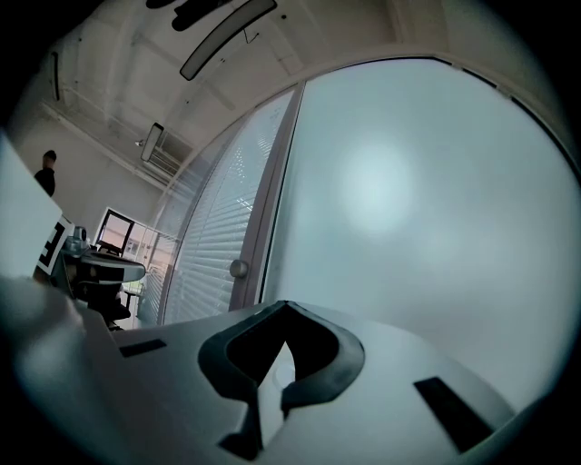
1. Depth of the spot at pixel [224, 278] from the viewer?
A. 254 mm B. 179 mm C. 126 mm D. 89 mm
A
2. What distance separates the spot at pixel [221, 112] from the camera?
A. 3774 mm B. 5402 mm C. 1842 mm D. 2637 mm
C
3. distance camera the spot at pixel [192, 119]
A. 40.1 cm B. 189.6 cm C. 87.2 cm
B
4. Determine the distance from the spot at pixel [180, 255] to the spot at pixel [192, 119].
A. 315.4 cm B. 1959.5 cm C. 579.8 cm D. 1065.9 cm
A
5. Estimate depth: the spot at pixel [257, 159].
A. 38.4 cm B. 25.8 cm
A
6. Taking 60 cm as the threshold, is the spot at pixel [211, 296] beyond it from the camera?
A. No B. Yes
A
